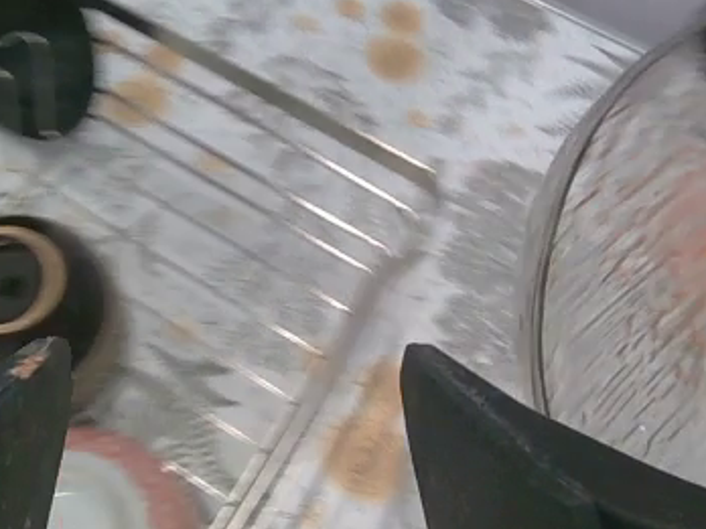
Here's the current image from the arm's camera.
Q1. If you measured from the camera, would point (76, 398) or point (76, 519) be closer?
A1. point (76, 519)

Q2. Give me the range from the camera to point (270, 341).
A2. 0.439 m

Q3. Is point (358, 92) farther from the camera than point (39, 479), or is it the other way around?
A3. point (358, 92)

